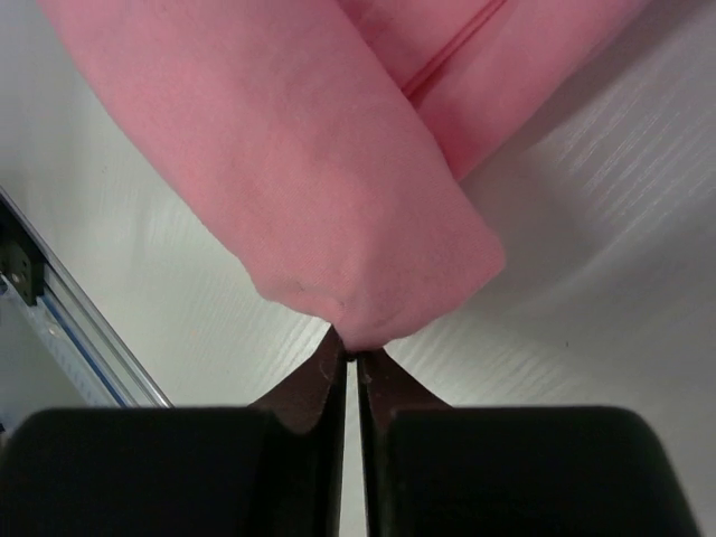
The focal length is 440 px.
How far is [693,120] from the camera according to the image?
99 mm

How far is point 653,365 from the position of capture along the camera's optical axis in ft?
0.394

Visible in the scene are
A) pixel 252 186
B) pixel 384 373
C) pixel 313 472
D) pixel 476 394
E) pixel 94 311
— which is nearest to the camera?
pixel 313 472

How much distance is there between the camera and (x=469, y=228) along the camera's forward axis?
0.106 metres

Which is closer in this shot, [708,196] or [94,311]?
[708,196]

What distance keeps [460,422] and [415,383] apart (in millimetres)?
61

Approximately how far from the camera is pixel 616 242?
116 mm

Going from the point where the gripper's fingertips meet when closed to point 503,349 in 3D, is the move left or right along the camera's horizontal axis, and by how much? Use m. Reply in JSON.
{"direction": "right", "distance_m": 0.051}

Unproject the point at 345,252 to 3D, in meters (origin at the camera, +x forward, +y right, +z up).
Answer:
(0.110, -0.003, 0.004)

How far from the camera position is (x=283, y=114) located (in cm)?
11.2

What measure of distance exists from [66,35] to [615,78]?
16.2cm

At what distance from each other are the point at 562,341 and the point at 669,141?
0.062m

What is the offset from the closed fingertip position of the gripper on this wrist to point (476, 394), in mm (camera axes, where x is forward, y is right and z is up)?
(9, 45, -24)

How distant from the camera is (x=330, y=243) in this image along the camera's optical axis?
11.2cm

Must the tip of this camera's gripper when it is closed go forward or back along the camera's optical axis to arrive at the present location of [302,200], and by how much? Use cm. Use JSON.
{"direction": "back", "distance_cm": 3.5}

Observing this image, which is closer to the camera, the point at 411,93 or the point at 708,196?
the point at 708,196

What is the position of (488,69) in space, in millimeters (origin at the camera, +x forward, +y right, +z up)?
(111, 34, 51)

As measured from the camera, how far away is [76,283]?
344 mm

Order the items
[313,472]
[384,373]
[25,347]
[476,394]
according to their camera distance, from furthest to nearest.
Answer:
[25,347] > [476,394] > [384,373] > [313,472]

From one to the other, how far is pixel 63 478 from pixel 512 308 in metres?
0.129

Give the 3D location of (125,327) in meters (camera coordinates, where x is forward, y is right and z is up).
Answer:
(0.316, -0.167, -0.042)

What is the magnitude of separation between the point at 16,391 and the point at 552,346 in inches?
25.53

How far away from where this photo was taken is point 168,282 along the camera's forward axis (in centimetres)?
25.9

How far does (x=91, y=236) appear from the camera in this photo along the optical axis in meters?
0.301

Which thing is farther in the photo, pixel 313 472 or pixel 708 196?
pixel 708 196

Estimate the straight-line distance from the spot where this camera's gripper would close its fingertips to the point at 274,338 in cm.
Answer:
7.9

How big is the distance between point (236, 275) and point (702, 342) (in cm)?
18.3
